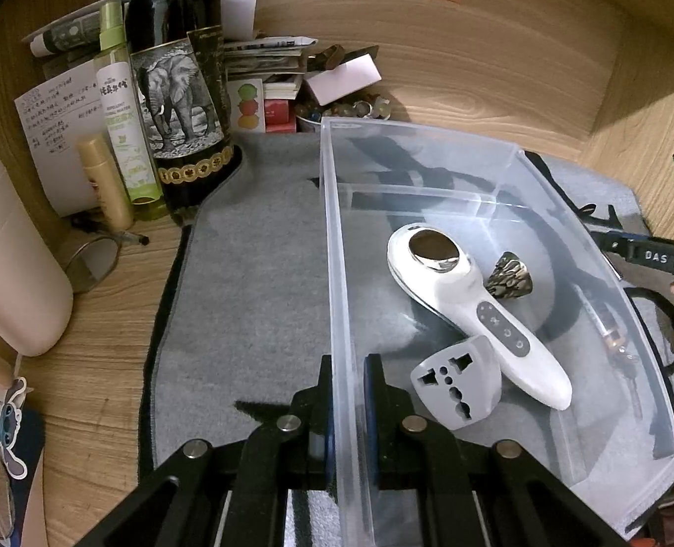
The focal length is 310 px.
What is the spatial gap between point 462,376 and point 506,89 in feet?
1.399

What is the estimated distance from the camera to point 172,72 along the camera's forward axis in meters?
0.140

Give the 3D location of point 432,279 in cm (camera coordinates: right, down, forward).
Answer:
(5.2, 0.3, 16.1)

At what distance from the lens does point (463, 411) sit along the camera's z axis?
0.122 metres

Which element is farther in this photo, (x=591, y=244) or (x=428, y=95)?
(x=428, y=95)

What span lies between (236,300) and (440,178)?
179 millimetres

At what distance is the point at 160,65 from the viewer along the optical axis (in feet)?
0.435

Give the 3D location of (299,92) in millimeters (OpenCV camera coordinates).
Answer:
(-40, -188, 276)

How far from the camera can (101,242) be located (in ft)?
0.762

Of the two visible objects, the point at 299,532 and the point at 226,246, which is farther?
the point at 226,246

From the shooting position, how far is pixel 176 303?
183 millimetres

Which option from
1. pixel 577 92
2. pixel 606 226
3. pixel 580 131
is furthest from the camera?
pixel 580 131

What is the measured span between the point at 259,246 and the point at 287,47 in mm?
179

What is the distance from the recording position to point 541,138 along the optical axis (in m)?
0.394

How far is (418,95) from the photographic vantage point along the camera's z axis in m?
0.348

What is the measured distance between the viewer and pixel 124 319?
18.2cm

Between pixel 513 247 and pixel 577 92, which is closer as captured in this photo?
pixel 513 247

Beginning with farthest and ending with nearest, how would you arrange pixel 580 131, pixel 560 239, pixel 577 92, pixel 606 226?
pixel 580 131 → pixel 577 92 → pixel 606 226 → pixel 560 239

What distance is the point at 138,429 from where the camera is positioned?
133 mm

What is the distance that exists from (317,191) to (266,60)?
12.9 centimetres

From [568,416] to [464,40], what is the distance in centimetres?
42.4

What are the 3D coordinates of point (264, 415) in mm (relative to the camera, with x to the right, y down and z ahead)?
(-37, 71, 139)

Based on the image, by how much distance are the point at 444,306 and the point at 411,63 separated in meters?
0.327
